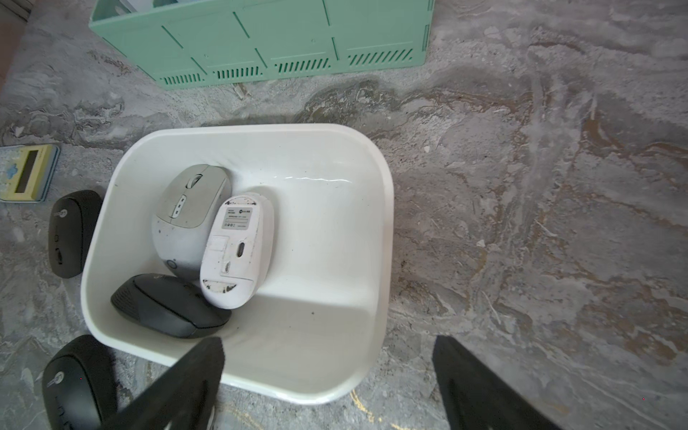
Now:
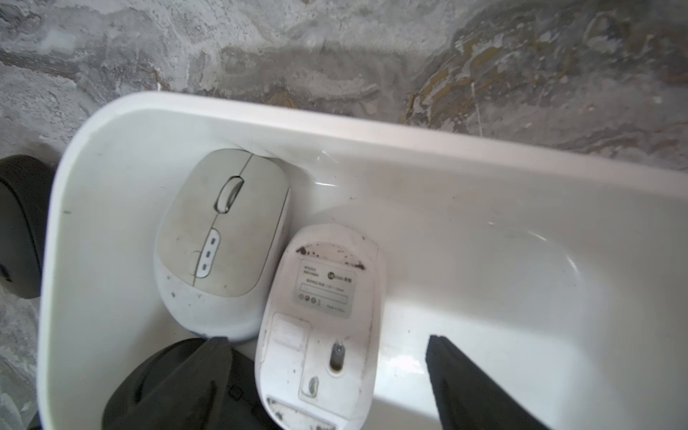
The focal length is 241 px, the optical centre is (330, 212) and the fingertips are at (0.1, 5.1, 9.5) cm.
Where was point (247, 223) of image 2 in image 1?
[200, 191]
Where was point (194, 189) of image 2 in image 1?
[177, 181]
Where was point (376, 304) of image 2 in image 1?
[260, 219]
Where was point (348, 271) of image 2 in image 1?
[248, 207]
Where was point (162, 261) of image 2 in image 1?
[156, 215]
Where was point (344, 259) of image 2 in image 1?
[247, 202]
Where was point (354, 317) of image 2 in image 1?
[250, 228]
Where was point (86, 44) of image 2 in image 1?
[132, 132]
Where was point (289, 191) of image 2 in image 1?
[226, 179]
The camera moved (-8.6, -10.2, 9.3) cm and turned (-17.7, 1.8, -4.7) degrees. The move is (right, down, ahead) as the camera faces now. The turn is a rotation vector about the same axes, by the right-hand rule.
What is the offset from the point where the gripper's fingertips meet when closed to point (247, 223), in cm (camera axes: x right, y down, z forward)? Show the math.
In image 1: (200, 191)
Lens distortion: small
Without the rotation = (200, 191) rotated by (17.7, -1.8, 4.7) degrees = (184, 98)
Parallax in y = 98 - 223 = -125 px
Pixels from centre = 98 - 212 = -114 px
Depth = (focal length * move down - pixels from centre * move ahead) / parallax = (241 * (-10.2) - (-114) * 9.3) / (-125) = (-2458.2 - (-1060.2)) / (-125) = -1398 / (-125) = 11.2 cm
Right of the camera = (x - centre x) * depth / focal length = (247 - 330) * 11.2 / 241 = -3.9 cm
Down from the camera = (y - centre y) * depth / focal length = (223 - 212) * 11.2 / 241 = 0.5 cm
From the fingertips = (right, down, depth) - fingertips = (-3.9, 0.5, 11.2) - (0.1, 5.1, 9.5) = (-4.0, -4.6, 1.7) cm
Between the fingers? no
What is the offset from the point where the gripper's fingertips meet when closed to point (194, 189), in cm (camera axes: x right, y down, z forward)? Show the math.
In image 1: (177, 181)
Lens distortion: small
Without the rotation = (177, 181) rotated by (17.7, -1.8, 4.7) degrees = (156, 83)
Parallax in y = 83 - 189 = -106 px
Pixels from centre = 83 - 212 = -129 px
Depth = (focal length * move down - pixels from centre * move ahead) / parallax = (241 * (-10.2) - (-129) * 9.3) / (-106) = (-2458.2 - (-1199.7)) / (-106) = -1258.5 / (-106) = 11.9 cm
Right of the camera = (x - centre x) * depth / focal length = (194 - 330) * 11.9 / 241 = -6.7 cm
Down from the camera = (y - centre y) * depth / focal length = (189 - 212) * 11.9 / 241 = -1.1 cm
From the fingertips = (right, down, depth) - fingertips = (-6.7, -1.1, 11.9) - (0.1, 5.1, 9.5) = (-6.8, -6.2, 2.4) cm
Between the fingers? no
